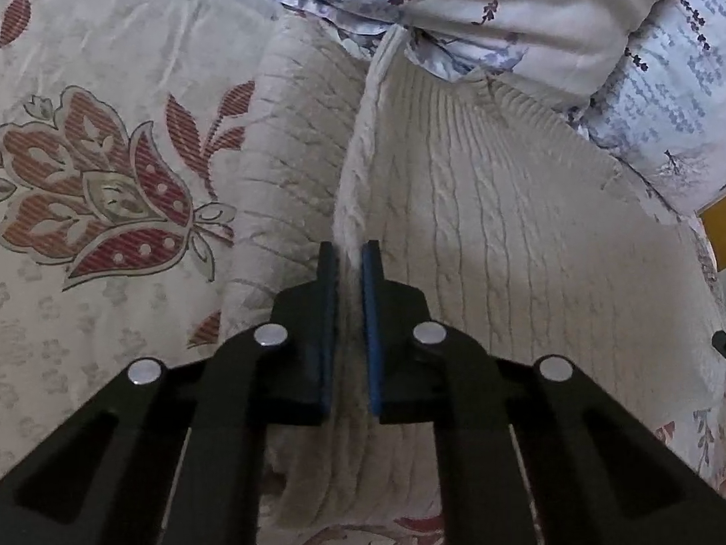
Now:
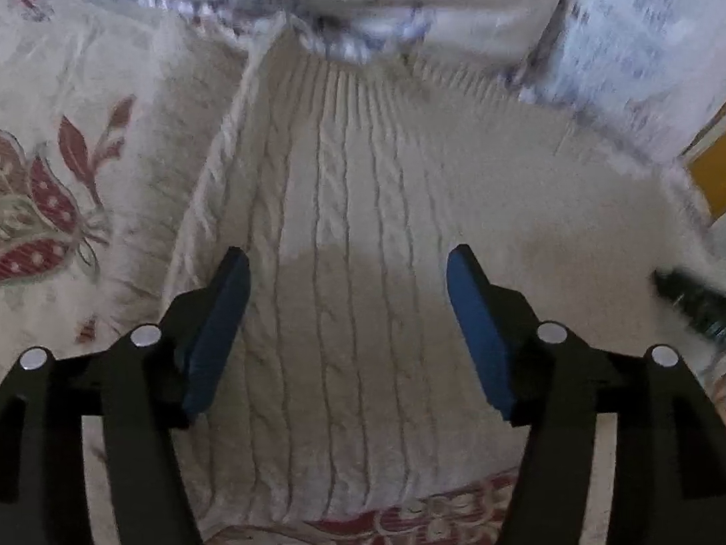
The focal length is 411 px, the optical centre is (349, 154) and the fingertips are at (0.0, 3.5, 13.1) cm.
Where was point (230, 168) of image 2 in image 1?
[371, 170]
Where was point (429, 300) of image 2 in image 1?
[519, 319]
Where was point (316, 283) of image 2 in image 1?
[439, 293]
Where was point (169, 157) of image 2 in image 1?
[298, 158]
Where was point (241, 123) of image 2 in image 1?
[375, 129]
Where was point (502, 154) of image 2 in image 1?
[563, 188]
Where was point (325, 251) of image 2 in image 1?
[444, 263]
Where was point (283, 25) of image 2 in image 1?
[399, 37]
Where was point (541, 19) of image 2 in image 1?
[609, 65]
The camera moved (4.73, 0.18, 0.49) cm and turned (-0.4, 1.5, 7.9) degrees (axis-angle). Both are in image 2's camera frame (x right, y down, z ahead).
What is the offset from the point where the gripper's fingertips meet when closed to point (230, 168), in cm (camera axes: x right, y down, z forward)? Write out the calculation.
Same point in image 1: (371, 170)
Lens distortion: small
With the camera's turn undone = (371, 170) rotated by (0.4, -1.5, -7.9) degrees = (362, 165)
Disparity in x = 362 - 230 = 132 px
Pixels from centre = 362 - 349 = 13 px
Depth = (focal length × move right - pixels from centre × move ahead) / disparity = (411 × 4.73 - 13 × 0.49) / 132 = (1944.03 - 6.37) / 132 = 1937.66 / 132 = 14.7 cm
Right of the camera ≈ -4.4 cm
Down from the camera ≈ 0.5 cm
From the fingertips = (right, down, depth) - fingertips = (-4.4, 0.5, 14.7) - (0.0, 3.5, 13.1) = (-4.4, -3.0, 1.6) cm
Between the fingers? no
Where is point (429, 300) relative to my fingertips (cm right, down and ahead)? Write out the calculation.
Same point in image 1: (519, 319)
Lens distortion: too large to triangulate
Depth ≈ 15.8 cm
Right of the camera ≈ 3.3 cm
Down from the camera ≈ 5.9 cm
From the fingertips = (right, down, depth) - fingertips = (3.3, 5.9, 15.8) - (0.0, 3.5, 13.1) = (3.3, 2.4, 2.7) cm
Between the fingers? no
